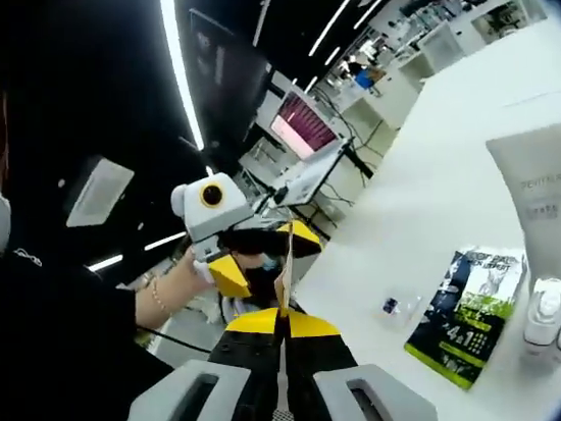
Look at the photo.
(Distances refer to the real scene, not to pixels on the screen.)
pixel (255, 266) → pixel (366, 72) length: 3.00m
pixel (237, 106) → pixel (267, 28) length: 3.27m
pixel (157, 126) → pixel (317, 91) length: 3.74m
range to pixel (255, 266): 0.26m
pixel (267, 28) depth from viewpoint: 2.65m
pixel (413, 363) observed depth: 0.16m
pixel (366, 72) depth (from camera): 2.27m
